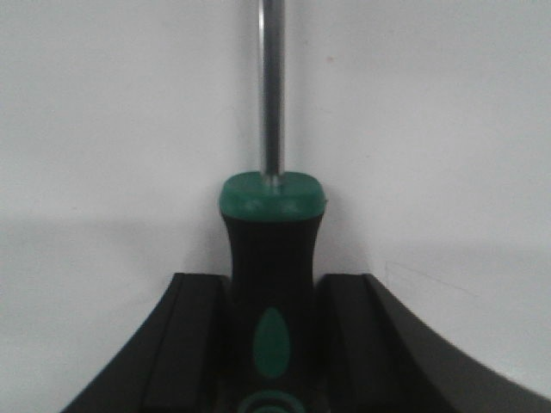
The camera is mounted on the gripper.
Under 82mm from the camera, pixel [145, 149]? (Y/N) Answer: N
Can you tell how far pixel [120, 317] is from the camera? Answer in mm. Leave out the unit. Answer: 129
how far away is pixel [155, 257] from pixel [145, 149]
Answer in mm. Leave out the unit. Answer: 32
Compute the depth of pixel [532, 314] in camera coordinates. Answer in mm. Leave out the unit. Answer: 125
Tell me the distance from the camera to pixel [43, 98]. Answer in mm. Leave out the unit. Answer: 111
How far away does pixel [151, 274] sit from the point where this was shot? Answer in mm. Leave out the unit. Answer: 125
Taking 200mm as the threshold, is pixel [475, 180] beyond it from the camera? (Y/N) Answer: N
